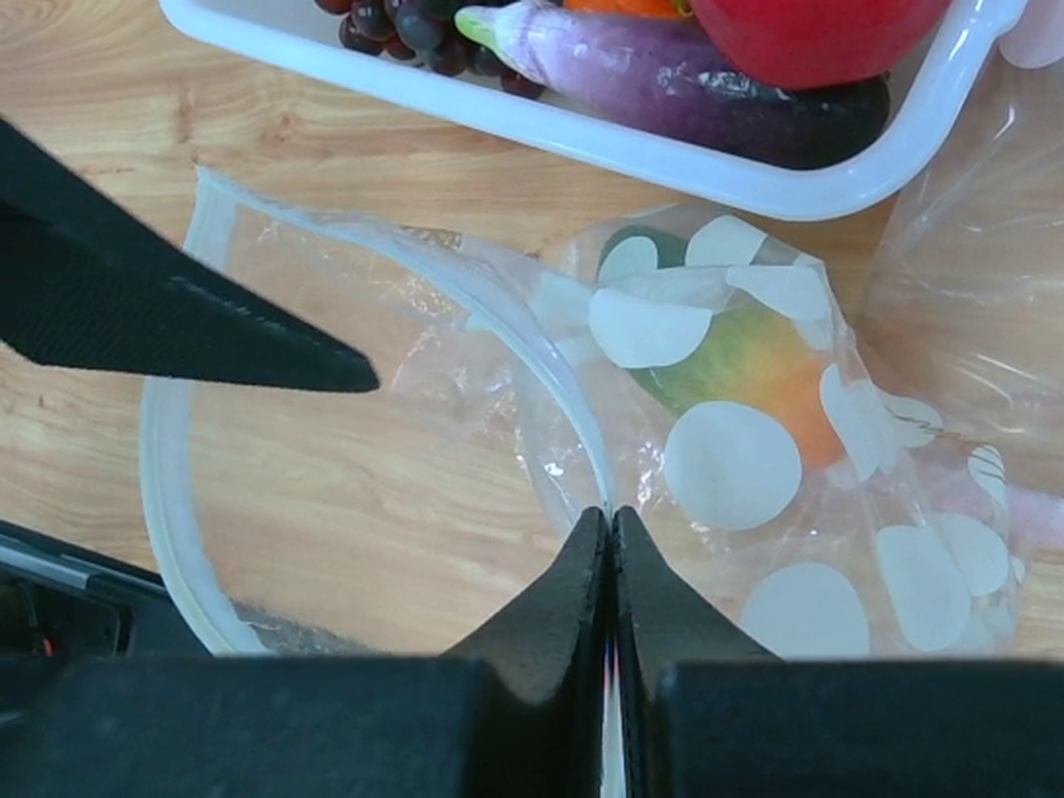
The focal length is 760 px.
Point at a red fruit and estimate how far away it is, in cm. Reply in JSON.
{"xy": [802, 26], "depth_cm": 18.7}
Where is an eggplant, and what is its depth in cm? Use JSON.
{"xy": [654, 75], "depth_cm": 26.2}
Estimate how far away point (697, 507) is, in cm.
15.7
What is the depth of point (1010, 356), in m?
0.27
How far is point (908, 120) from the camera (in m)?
0.20
